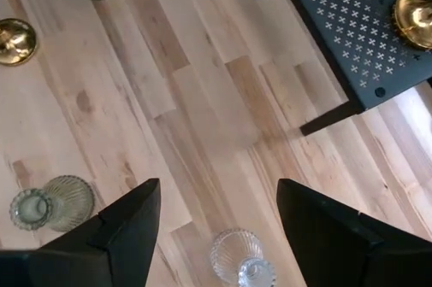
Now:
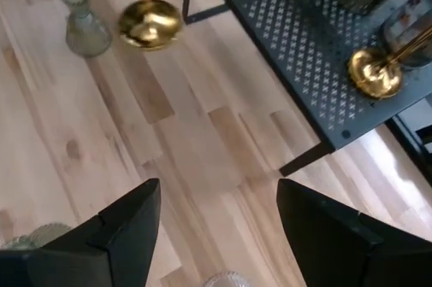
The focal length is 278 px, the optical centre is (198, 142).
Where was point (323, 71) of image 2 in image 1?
[362, 15]
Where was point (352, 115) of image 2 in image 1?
[389, 70]
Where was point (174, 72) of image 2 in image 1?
[189, 16]
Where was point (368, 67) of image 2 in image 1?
[418, 10]
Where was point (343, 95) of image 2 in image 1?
[382, 45]
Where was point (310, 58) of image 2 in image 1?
out of view
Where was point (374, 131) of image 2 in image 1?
[413, 88]
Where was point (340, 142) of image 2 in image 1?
[372, 101]
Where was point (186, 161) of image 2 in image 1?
[200, 116]
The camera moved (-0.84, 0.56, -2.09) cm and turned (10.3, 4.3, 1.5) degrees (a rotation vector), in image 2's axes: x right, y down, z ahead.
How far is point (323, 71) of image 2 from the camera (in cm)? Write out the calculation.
In image 1: (362, 15)
Lens distortion: small
Corrected for the turn = (362, 15) rotated by (-10.3, -4.3, -1.5) degrees = (324, 71)
Disparity in x = 324 - 323 = 1 px, too small to triangulate
Depth ≈ 32.1 cm
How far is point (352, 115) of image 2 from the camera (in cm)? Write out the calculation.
In image 1: (389, 70)
Lens distortion: small
Corrected for the turn = (389, 70) rotated by (-10.3, -4.3, -1.5) degrees = (354, 119)
Disparity in y = 119 - 115 = 4 px, too small to triangulate
Depth ≈ 30.6 cm
